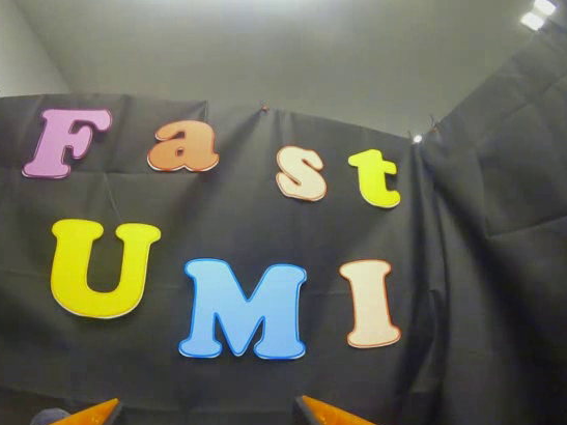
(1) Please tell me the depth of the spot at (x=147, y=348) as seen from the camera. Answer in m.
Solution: 0.69
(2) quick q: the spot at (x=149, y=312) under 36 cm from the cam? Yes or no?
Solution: No
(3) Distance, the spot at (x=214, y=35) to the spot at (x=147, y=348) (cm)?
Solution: 161
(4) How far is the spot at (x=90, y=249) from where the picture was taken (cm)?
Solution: 75
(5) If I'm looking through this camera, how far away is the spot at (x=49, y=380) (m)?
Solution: 0.57
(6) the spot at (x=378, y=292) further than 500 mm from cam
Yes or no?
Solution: Yes
